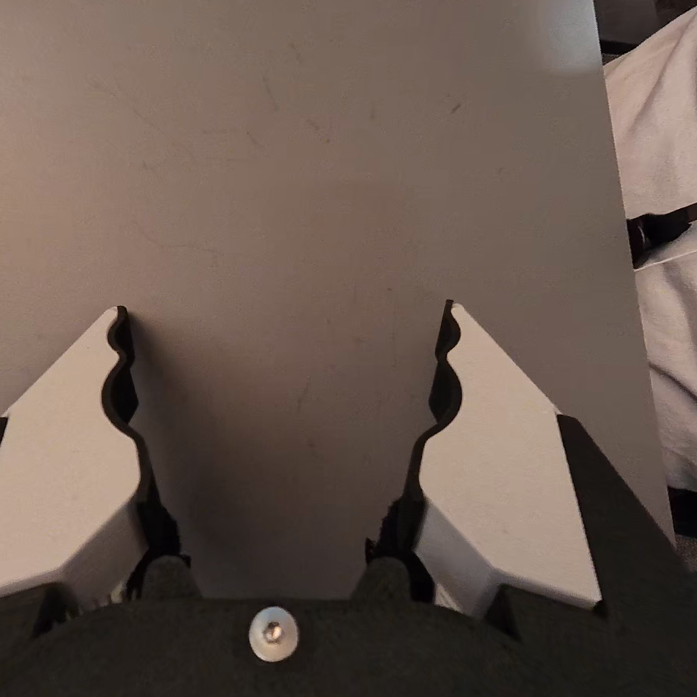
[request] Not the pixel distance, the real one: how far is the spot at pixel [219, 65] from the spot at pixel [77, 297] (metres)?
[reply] 0.11 m
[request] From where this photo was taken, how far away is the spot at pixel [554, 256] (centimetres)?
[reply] 20 cm
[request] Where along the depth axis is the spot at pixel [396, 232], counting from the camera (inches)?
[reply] 7 in
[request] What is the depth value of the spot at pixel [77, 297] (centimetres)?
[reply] 13 cm
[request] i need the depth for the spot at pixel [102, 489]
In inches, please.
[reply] 3 in
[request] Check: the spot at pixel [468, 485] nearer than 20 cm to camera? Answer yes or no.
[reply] yes
